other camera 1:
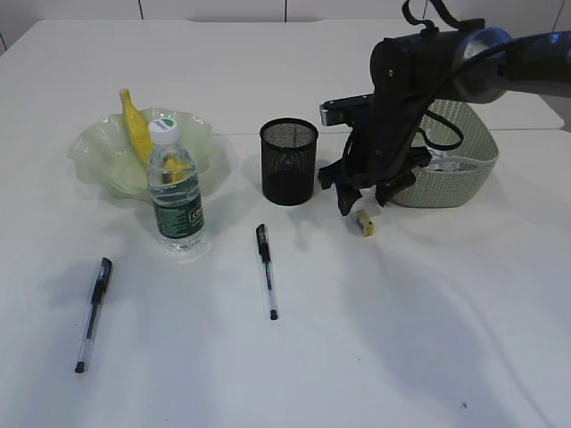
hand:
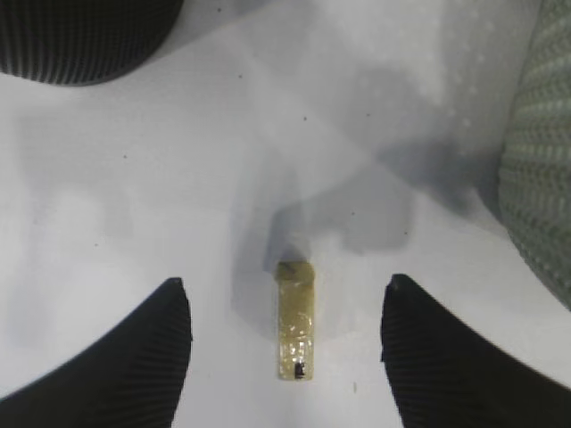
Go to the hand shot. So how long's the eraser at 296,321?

3.7cm.

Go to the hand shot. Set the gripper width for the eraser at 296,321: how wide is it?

1.1cm.

